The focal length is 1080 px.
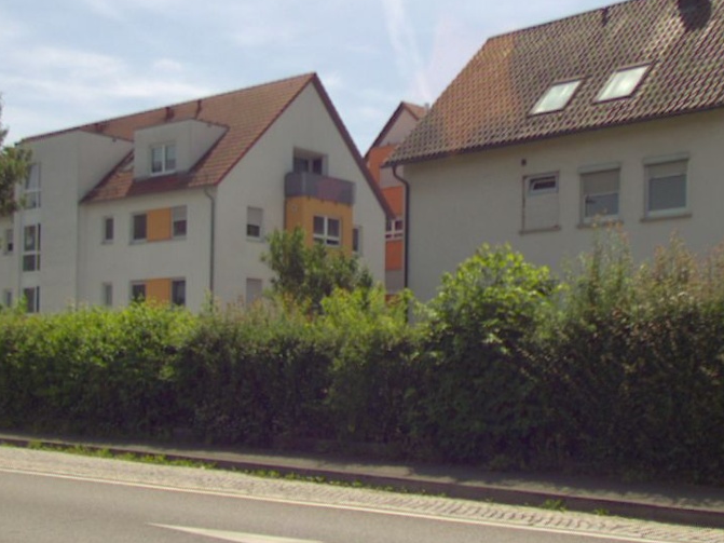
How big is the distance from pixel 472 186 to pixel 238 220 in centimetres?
1381

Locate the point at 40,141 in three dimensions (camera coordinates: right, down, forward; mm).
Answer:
(-17434, -6839, 58057)

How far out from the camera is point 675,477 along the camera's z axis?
452 inches

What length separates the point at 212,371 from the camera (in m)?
17.4

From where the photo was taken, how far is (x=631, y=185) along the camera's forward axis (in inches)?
1095

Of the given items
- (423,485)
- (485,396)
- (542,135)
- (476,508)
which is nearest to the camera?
(476,508)

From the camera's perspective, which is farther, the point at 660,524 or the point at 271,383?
the point at 271,383

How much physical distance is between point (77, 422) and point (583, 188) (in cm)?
1478

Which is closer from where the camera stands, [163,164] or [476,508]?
[476,508]

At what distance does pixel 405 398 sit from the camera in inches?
590

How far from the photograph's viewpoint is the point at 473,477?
40.6 feet

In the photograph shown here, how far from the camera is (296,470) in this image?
1379 cm

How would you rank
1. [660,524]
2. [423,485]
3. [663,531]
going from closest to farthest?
[663,531] < [660,524] < [423,485]

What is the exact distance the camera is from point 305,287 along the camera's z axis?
2997 cm

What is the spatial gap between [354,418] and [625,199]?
48.6ft

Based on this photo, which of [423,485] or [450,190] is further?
[450,190]

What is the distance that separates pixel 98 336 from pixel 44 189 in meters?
29.8

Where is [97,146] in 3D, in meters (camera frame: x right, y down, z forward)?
(-11.70, -5.37, 47.47)

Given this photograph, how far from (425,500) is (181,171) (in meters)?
33.7

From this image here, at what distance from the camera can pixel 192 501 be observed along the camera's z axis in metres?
11.1

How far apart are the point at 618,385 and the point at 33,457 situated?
10158mm

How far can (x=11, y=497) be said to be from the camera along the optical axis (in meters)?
11.7

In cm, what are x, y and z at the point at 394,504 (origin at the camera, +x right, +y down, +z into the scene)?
(34, 237, 1118)
